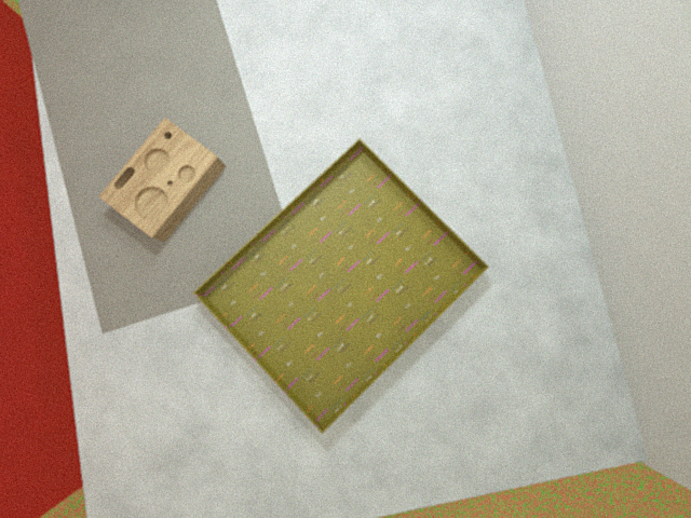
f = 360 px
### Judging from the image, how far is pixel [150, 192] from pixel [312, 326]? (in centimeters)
32.7

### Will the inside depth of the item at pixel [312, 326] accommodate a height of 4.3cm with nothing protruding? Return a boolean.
false

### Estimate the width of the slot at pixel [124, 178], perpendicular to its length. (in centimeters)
1.5

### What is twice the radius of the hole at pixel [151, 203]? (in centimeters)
5.2

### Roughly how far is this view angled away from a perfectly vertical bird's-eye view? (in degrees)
6

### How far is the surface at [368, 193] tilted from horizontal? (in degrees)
0

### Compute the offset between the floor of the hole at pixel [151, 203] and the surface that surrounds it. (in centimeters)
0.9

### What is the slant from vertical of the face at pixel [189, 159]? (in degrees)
89

